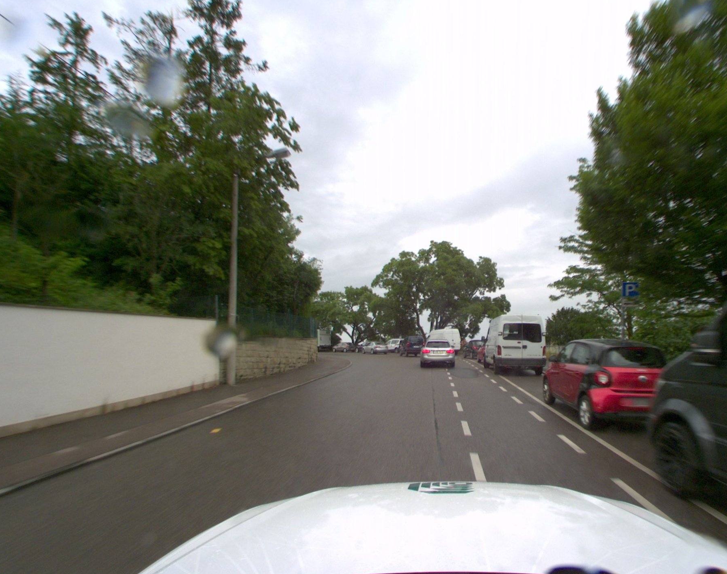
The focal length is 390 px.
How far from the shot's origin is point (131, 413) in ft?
31.7

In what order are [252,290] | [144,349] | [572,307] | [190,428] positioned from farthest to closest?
[572,307] → [252,290] → [144,349] → [190,428]

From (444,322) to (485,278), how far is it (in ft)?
31.7

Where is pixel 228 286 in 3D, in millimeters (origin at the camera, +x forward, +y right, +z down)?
(16488, -4981, 80)

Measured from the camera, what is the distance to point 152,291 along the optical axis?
1381cm

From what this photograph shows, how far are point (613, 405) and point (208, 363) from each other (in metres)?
12.5

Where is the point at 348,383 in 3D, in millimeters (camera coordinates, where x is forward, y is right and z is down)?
(13716, -431, 3326)

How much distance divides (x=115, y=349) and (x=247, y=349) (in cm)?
648

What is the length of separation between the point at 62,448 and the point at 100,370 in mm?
3682

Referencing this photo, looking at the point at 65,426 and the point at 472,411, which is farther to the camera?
the point at 65,426

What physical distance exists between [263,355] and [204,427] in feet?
33.3

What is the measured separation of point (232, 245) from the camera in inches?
611

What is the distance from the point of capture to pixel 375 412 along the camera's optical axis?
7.85 metres

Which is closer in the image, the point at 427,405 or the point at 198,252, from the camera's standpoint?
the point at 427,405

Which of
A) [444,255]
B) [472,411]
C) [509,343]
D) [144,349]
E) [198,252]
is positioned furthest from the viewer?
[444,255]

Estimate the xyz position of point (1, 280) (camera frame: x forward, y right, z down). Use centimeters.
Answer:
(1197, -895, -5)

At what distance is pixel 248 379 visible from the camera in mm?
16353

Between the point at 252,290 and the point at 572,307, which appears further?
the point at 572,307

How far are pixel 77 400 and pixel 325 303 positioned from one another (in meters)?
55.8

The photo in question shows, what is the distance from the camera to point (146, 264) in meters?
14.3

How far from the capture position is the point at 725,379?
2.77 m

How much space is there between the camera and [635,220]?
6037 mm

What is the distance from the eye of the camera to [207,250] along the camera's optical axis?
14.2m
